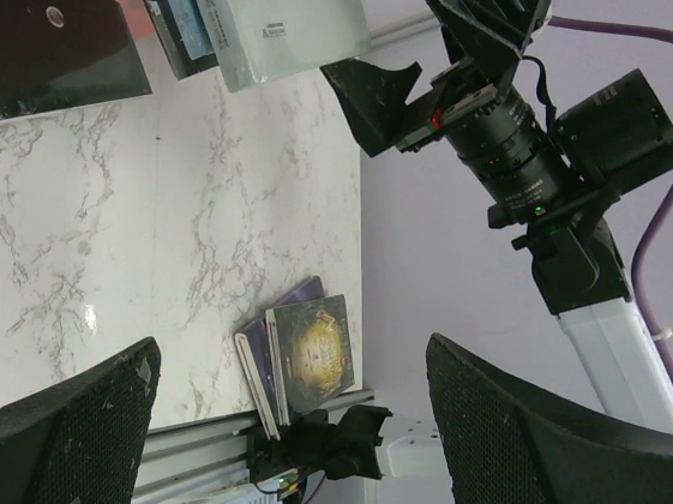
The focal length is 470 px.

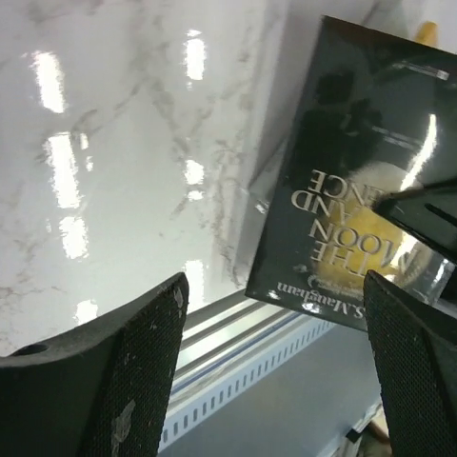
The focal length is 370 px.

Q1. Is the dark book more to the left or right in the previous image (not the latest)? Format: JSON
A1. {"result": "left"}

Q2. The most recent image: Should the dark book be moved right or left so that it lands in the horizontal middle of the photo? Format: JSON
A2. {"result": "left"}

